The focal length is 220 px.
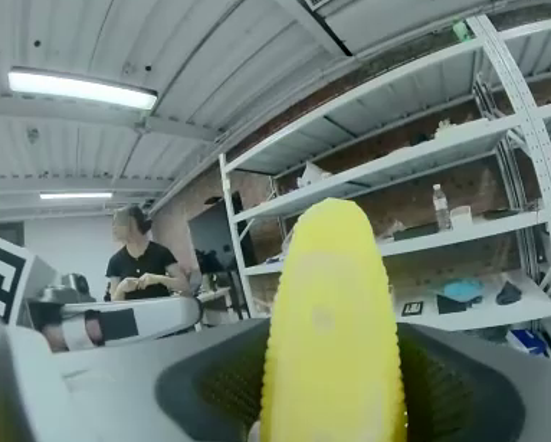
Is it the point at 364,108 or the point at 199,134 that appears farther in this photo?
the point at 199,134

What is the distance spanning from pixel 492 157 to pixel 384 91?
2.712ft

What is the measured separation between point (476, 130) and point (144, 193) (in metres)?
5.550

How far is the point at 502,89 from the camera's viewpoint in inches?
29.41

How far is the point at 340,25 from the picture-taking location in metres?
1.127

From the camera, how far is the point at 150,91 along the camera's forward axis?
5.187 ft

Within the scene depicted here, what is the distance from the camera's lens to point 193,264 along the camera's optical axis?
3881mm

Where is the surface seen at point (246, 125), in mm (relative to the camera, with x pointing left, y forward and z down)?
(353, 2363, -1048)

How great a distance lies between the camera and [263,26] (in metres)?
1.424

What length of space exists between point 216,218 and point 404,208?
1.796 metres

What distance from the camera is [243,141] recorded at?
266.6 cm

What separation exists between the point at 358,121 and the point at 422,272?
117.6 centimetres

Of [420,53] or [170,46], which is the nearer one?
[420,53]

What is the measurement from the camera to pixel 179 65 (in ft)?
5.631

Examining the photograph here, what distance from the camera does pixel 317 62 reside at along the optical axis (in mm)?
1794

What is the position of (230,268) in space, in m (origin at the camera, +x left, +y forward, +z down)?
(0.459, 2.235, 0.476)

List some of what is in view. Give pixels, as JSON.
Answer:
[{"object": "person", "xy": [140, 254]}, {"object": "yellow corn cob", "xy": [328, 370]}]

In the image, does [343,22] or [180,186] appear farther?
[180,186]
